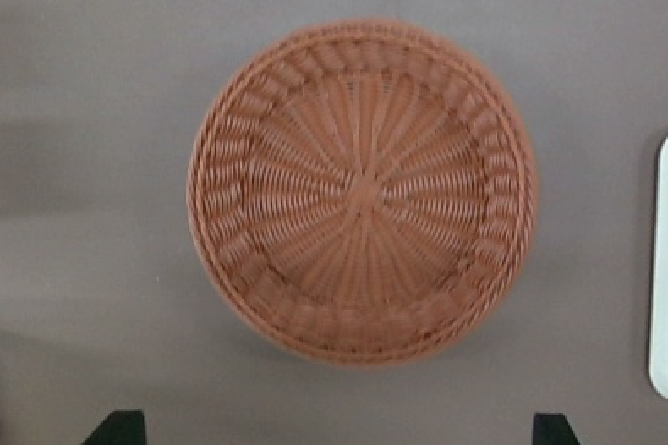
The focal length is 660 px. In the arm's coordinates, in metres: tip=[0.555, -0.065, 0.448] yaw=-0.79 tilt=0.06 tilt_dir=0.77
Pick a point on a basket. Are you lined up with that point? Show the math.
Basket: at (361, 186)
Going straight down, the gripper lands at: (377, 217)
Error right in the image: about -0.014 m
Error up in the image: about 0.028 m
Image right, in the arm's axes = (cos(yaw), sin(yaw)) = (cos(-0.79), sin(-0.79)) = (0.704, -0.710)
Image up, in the arm's axes = (-sin(yaw), cos(yaw)) = (0.710, 0.704)
Move = error right * image right + error up * image up = -0.014 * (0.704, -0.710) + 0.028 * (0.710, 0.704) = (0.010, 0.030) m
Goal = tip + move = (0.555, -0.065) + (0.010, 0.030) = (0.565, -0.035) m
Distance to move = sqrt(0.010^2 + 0.030^2) = 0.032 m
Lined up (within 0.02 m)? 0.032 >= 0.02, so no
